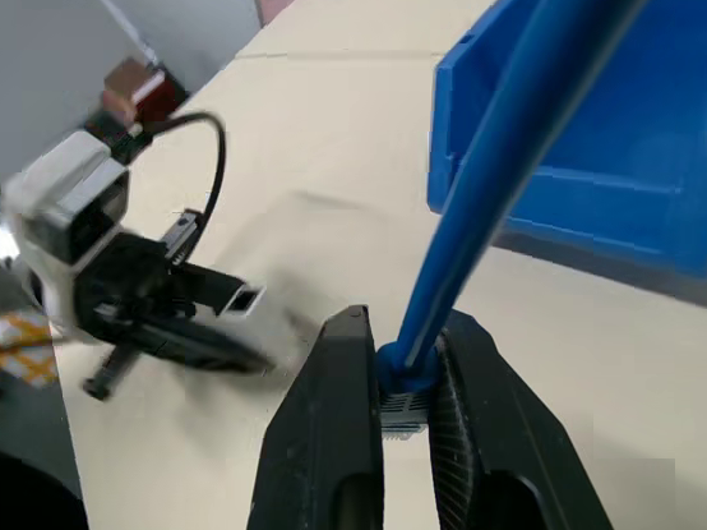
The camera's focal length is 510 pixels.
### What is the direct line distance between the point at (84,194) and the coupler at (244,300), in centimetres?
That's roughly 8.6 centimetres.

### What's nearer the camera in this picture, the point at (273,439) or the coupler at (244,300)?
I'd say the point at (273,439).

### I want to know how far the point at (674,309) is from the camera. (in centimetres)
Close to 18.6 centimetres.

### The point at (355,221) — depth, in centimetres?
Maybe 31.3 centimetres.

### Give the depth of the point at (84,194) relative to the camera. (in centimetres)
That's 20.4 centimetres.

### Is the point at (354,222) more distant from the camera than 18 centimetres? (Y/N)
Y.

